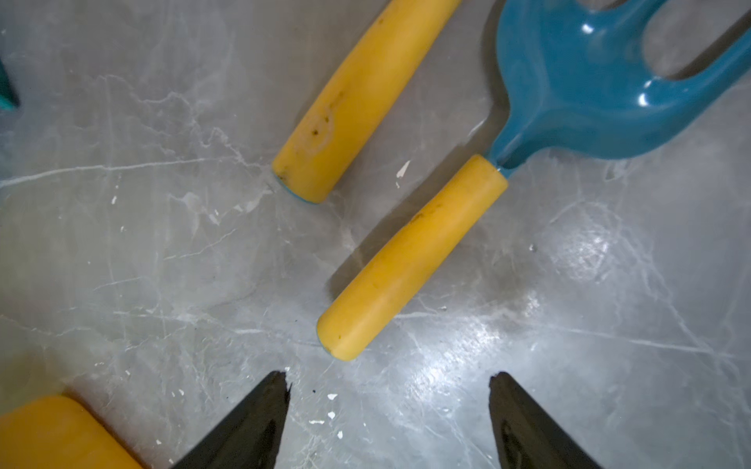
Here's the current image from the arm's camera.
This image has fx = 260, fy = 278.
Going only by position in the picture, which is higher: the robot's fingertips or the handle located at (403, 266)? the handle located at (403, 266)
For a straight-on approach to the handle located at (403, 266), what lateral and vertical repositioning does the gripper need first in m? right by 0.007, then up by 0.029
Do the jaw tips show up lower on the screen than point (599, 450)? no
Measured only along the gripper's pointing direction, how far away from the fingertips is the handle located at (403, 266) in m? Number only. 0.029
